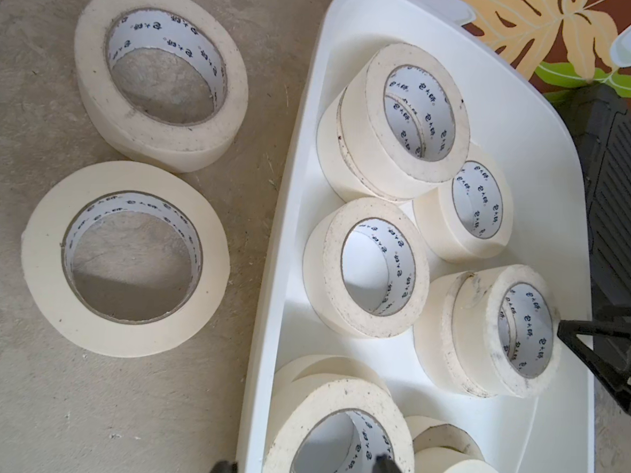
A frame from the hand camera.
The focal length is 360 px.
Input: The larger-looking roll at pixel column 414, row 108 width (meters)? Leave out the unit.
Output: 0.140
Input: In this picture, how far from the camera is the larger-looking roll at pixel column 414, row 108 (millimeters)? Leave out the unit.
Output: 347
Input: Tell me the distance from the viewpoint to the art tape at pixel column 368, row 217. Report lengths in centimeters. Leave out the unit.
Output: 30.9
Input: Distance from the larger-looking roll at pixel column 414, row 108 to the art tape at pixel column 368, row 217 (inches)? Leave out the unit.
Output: 4.8
